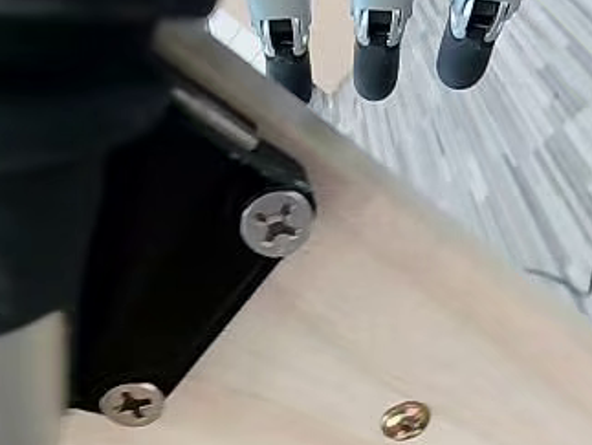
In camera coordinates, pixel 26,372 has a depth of 6 centimetres.
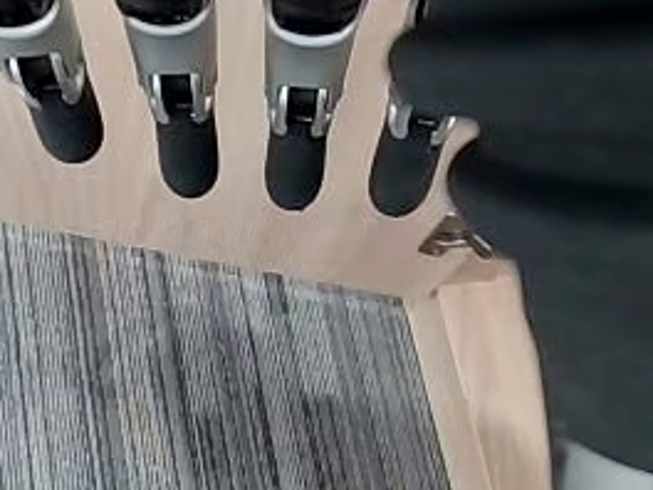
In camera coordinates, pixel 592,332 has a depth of 7 centimetres.
